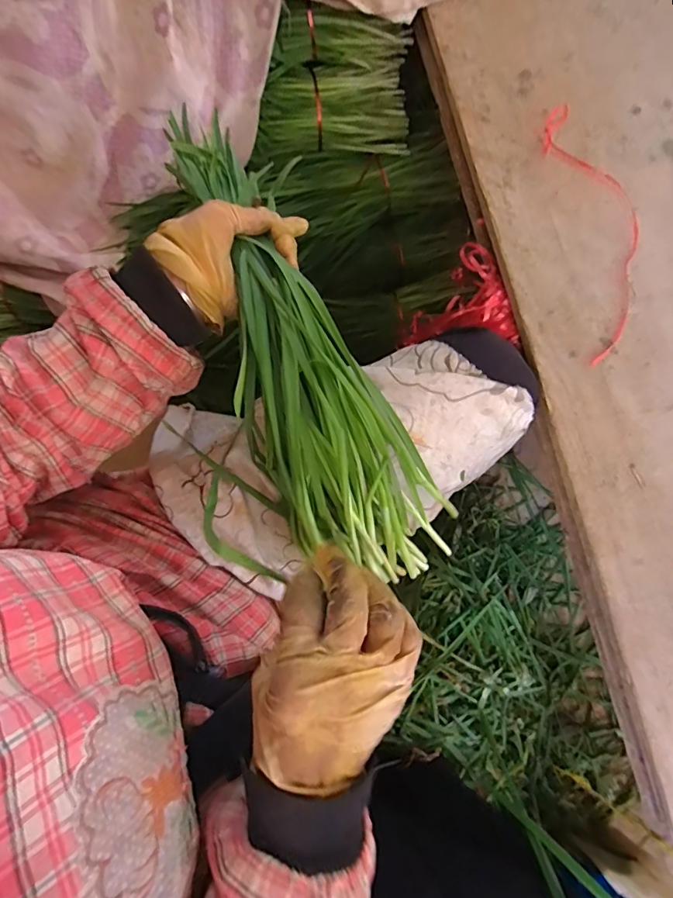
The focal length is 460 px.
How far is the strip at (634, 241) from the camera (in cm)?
42.7
